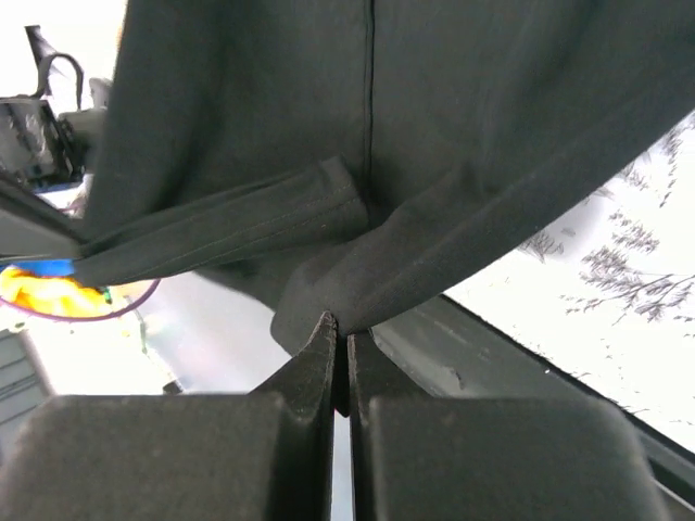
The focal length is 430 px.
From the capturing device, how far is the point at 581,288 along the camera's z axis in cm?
17.4

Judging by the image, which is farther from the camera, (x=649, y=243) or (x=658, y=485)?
(x=658, y=485)

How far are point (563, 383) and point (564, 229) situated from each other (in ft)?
0.246

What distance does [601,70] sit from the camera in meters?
0.141

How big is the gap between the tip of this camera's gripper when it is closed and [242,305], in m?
0.288

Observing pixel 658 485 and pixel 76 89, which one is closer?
pixel 658 485

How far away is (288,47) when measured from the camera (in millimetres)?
220

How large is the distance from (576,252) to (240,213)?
0.156 metres

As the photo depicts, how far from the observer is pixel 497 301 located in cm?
20.5

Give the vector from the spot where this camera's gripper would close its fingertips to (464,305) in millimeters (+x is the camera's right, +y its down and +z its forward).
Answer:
(62, 2, 72)

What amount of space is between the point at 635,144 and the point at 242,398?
0.511 feet

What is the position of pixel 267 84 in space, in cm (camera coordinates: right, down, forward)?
(-4.4, -9.9, 23.1)

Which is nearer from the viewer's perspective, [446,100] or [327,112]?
[446,100]

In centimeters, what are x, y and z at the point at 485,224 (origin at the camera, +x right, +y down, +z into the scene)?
(5.3, -1.6, 16.4)

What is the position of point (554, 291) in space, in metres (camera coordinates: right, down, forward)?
(0.089, 0.011, 0.183)

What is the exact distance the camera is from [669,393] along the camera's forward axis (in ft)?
0.538

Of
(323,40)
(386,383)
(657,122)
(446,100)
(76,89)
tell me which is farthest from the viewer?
(76,89)

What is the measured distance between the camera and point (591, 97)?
0.477 feet

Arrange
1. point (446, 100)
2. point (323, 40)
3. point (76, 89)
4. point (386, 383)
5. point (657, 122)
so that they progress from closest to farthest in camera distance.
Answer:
point (386, 383) → point (657, 122) → point (446, 100) → point (323, 40) → point (76, 89)

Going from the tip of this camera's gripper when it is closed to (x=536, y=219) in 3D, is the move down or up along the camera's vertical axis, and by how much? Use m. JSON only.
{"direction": "up", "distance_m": 0.036}

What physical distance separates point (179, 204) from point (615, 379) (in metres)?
0.224

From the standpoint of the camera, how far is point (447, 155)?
0.641ft

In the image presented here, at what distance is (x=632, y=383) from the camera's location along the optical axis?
0.173 meters

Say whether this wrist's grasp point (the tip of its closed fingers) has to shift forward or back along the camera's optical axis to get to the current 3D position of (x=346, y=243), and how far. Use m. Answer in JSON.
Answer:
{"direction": "forward", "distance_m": 0.069}

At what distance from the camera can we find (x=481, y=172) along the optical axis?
0.180 m

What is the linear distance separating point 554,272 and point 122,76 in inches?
8.01

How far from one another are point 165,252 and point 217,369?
389 mm
